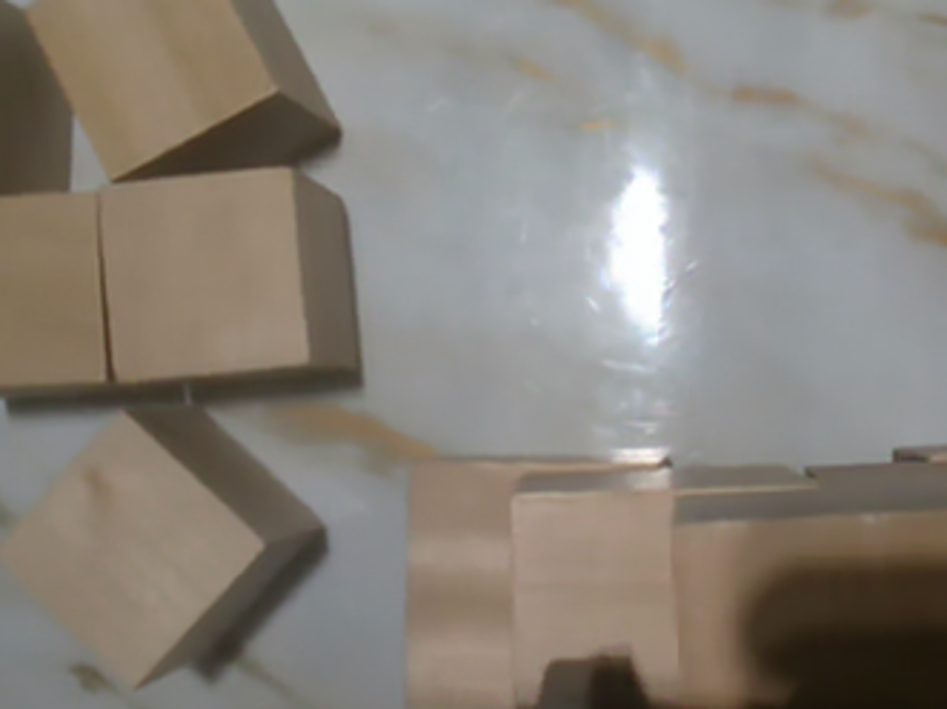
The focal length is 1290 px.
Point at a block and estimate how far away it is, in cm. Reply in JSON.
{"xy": [147, 550], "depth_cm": 31.5}
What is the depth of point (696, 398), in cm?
36.0
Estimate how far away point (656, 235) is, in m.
0.362
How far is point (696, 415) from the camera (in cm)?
36.0
